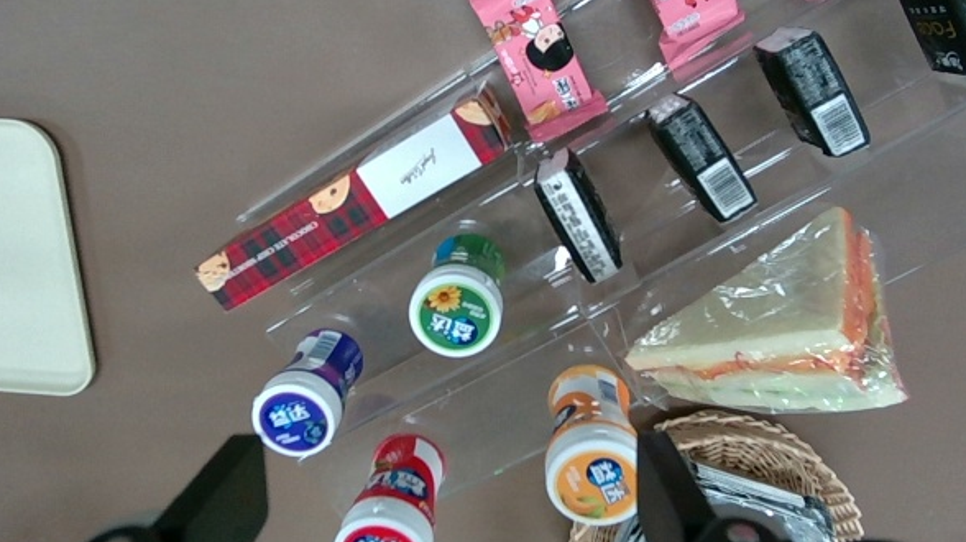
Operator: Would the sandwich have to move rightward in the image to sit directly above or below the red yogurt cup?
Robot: no
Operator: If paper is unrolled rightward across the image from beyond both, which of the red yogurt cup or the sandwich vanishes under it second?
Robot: the sandwich
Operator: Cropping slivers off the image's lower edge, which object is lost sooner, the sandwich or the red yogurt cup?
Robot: the red yogurt cup
